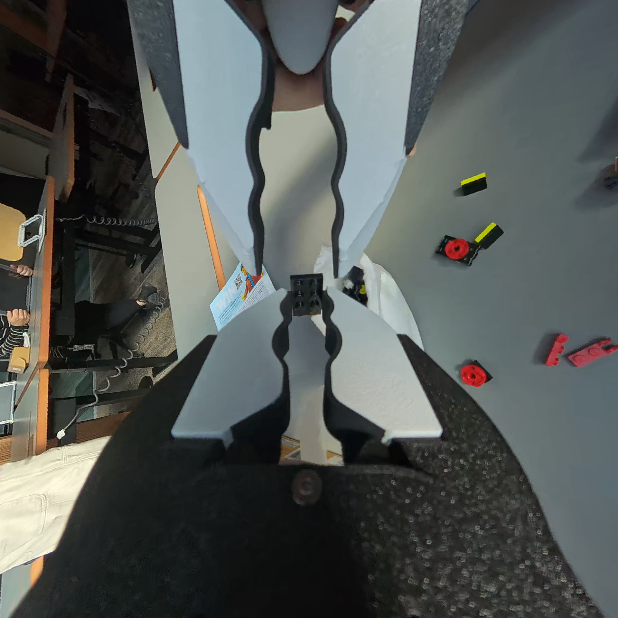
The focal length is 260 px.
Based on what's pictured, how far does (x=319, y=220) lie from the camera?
303mm

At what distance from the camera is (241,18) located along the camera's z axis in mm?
77

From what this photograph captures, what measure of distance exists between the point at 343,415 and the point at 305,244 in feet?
0.875

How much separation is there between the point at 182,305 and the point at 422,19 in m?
0.502

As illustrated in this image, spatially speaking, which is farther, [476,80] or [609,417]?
[476,80]

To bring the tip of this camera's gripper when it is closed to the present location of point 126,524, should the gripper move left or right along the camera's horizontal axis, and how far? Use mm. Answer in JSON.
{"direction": "left", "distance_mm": 32}

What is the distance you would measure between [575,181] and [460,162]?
7.7 cm

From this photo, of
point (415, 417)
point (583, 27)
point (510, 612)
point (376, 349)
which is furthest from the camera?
point (583, 27)

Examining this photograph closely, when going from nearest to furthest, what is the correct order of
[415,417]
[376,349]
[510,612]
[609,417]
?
1. [510,612]
2. [415,417]
3. [376,349]
4. [609,417]

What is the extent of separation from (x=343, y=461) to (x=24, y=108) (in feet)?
21.630

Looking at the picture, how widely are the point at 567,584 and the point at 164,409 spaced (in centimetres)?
8.6

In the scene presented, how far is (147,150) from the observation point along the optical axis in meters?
2.722

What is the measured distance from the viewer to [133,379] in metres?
2.428

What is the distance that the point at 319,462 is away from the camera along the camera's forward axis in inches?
10.28

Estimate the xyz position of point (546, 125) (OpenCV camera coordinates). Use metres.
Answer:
(0.168, -0.130, 0.184)

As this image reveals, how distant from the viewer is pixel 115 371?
2724 mm

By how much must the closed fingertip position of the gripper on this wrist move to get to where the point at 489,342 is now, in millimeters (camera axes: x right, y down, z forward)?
(134, 34, 48)

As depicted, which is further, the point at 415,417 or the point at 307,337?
the point at 307,337

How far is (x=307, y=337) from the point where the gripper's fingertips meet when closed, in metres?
0.159

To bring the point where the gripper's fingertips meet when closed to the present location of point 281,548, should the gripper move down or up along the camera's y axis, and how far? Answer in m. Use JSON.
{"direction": "down", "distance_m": 0.048}

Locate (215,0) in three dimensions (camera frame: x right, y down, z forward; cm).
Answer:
(-2.7, -9.0, 7.5)

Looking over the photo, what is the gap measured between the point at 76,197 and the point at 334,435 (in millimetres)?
2524

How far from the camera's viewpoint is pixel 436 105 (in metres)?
0.233

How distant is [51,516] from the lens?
0.810 meters

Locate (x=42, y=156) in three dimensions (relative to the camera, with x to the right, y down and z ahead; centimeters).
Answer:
(-413.6, -236.7, 402.6)

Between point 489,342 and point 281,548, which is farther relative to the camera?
point 489,342

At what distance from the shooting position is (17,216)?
1.508 metres
